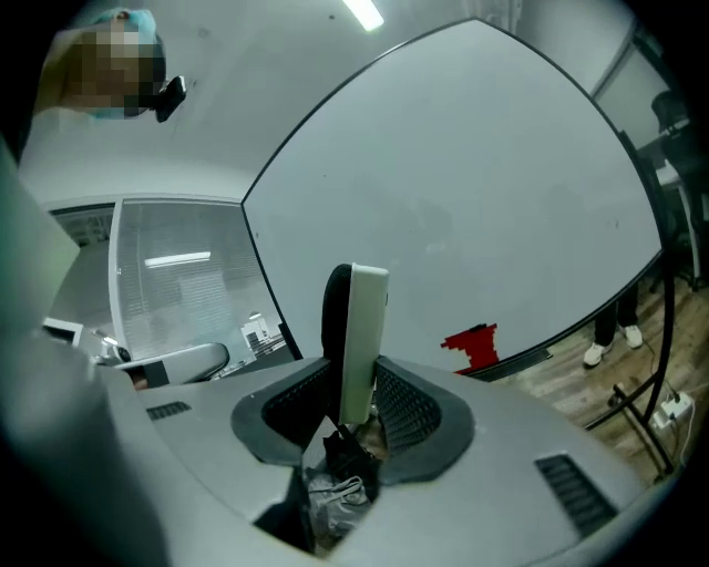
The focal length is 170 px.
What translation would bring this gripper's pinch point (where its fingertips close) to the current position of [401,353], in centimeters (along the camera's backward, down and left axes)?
(-24.0, 11.0, -11.1)

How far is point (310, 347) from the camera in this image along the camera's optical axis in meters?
0.472

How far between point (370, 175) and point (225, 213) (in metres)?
1.463

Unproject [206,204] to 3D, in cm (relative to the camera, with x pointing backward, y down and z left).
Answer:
(-105.5, -63.5, 123.2)

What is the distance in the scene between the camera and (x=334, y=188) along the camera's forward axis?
36.3 cm

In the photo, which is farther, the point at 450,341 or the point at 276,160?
the point at 276,160

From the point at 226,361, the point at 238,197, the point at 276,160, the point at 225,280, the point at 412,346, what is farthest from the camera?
the point at 238,197

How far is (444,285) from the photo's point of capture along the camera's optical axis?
287 mm

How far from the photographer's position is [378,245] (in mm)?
335

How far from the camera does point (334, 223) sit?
1.230 ft

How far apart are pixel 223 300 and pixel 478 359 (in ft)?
4.406

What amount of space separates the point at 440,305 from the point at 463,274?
7.2 cm

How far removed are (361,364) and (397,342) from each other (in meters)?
0.274

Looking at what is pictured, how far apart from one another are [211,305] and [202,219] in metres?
0.694

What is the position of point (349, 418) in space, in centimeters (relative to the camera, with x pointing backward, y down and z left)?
(-10.2, 10.1, 0.4)

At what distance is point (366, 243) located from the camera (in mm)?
347

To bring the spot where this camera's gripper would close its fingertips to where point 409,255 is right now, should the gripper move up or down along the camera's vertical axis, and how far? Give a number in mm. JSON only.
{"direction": "up", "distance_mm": 101}

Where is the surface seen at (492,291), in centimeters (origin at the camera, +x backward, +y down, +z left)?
(-24.9, 2.0, -24.5)

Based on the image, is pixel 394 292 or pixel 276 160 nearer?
pixel 394 292

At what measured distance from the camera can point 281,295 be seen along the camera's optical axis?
497 mm

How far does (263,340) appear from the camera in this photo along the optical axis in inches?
41.75

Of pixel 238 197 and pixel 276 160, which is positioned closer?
pixel 276 160

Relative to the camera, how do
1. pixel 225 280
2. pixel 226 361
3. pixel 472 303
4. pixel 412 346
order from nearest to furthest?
pixel 226 361
pixel 472 303
pixel 412 346
pixel 225 280

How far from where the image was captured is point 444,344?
0.299m

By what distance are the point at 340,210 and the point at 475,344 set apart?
39.9cm

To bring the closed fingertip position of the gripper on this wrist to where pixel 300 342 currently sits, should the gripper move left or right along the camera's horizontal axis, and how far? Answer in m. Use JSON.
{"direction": "left", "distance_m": 0.161}

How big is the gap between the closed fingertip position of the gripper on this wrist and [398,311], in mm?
249
